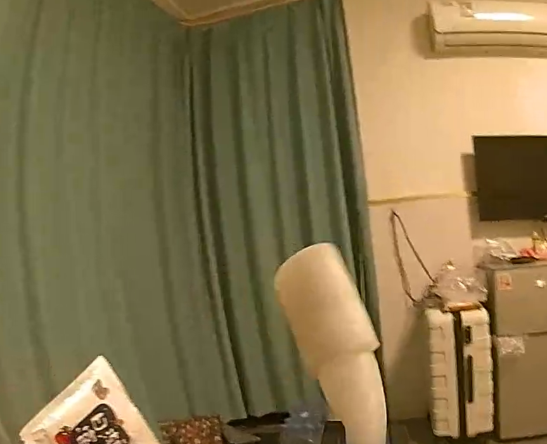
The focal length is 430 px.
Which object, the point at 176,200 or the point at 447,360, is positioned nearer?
the point at 447,360

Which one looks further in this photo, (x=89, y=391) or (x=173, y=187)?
(x=173, y=187)

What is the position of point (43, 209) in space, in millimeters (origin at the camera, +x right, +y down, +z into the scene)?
(-777, -85, 1328)

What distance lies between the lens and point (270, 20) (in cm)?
244.4

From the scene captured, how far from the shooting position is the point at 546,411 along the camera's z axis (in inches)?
59.60

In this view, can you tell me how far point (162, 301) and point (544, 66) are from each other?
2302mm

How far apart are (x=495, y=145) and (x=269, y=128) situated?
1192mm

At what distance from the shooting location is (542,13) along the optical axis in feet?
5.862

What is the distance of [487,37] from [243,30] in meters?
1.378

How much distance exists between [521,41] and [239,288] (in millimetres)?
2032

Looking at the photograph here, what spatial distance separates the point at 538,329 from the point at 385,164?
110.6cm

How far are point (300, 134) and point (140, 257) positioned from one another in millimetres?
1060

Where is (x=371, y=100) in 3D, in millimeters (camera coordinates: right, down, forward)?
(489, -660, 2223)

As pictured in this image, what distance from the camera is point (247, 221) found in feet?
7.924

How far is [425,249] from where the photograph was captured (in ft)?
6.843

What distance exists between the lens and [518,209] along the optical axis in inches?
74.60

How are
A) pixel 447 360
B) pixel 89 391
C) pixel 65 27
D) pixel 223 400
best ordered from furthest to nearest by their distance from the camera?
pixel 223 400, pixel 447 360, pixel 65 27, pixel 89 391

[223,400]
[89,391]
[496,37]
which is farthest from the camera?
[223,400]

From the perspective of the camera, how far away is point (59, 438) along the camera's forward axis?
192 mm

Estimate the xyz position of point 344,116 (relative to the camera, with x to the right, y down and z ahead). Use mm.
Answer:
(350, -564, 2248)

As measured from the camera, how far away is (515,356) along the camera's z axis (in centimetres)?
155.5

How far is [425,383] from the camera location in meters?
2.039

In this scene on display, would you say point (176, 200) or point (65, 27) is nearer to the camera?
point (65, 27)
